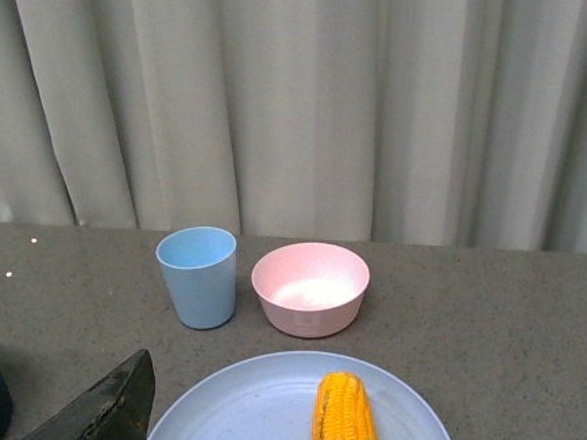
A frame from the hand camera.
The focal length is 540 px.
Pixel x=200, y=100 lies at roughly 62.5 cm from the camera.
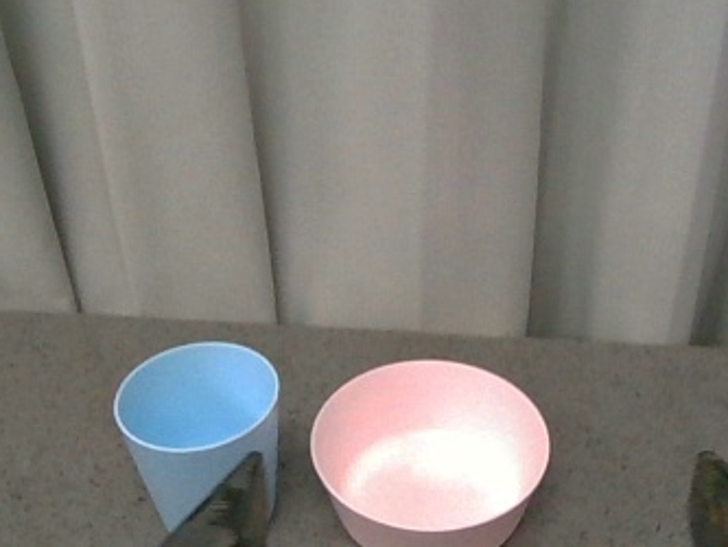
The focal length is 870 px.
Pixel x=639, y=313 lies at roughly 57.4 cm from the camera.
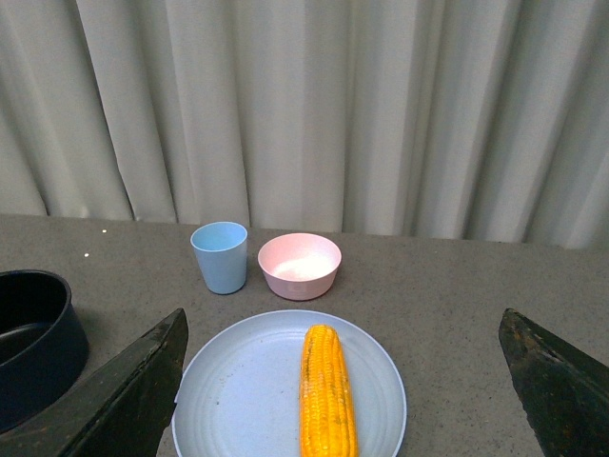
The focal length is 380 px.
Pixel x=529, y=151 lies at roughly 59.5 cm from the camera.
